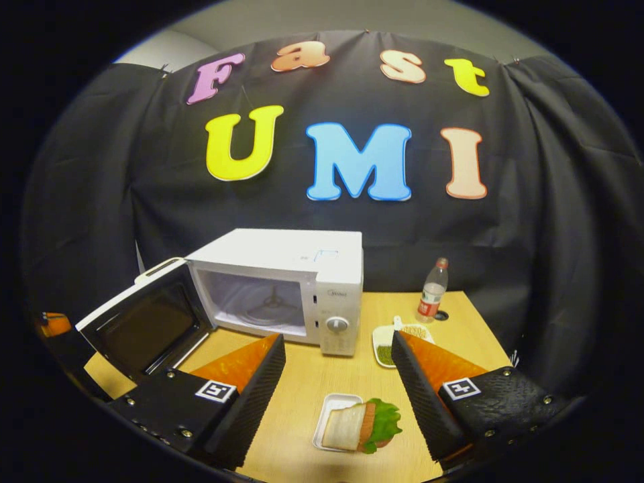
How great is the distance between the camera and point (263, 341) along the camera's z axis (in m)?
0.129

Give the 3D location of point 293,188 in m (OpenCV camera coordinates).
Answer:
(-0.094, -0.196, 0.670)

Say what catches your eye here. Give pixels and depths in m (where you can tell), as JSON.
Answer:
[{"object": "water bottle", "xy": [433, 290]}, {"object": "white microwave", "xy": [308, 258], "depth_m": 0.453}, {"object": "small dish", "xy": [383, 339], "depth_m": 0.456}, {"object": "table", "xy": [308, 382], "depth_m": 0.354}, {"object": "small white tray", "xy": [343, 402], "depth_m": 0.297}]

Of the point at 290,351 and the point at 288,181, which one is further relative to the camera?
the point at 288,181

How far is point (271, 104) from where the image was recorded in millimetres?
579

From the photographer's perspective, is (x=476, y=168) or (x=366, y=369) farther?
(x=476, y=168)

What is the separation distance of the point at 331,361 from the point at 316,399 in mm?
120

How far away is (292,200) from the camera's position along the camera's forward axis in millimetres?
683

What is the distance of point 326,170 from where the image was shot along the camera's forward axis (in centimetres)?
64.7

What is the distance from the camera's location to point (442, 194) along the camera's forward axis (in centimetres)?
62.0

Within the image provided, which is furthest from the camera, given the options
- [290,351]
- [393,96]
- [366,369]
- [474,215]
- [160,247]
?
[160,247]

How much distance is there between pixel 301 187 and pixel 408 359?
64.3cm

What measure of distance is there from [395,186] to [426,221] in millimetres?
167

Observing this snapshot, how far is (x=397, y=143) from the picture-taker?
1.958 ft

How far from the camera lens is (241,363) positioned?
0.098 m

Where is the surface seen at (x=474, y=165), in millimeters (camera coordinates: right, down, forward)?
(531, -312, 568)

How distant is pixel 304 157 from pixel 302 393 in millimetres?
721

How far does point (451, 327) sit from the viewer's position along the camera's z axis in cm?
46.9
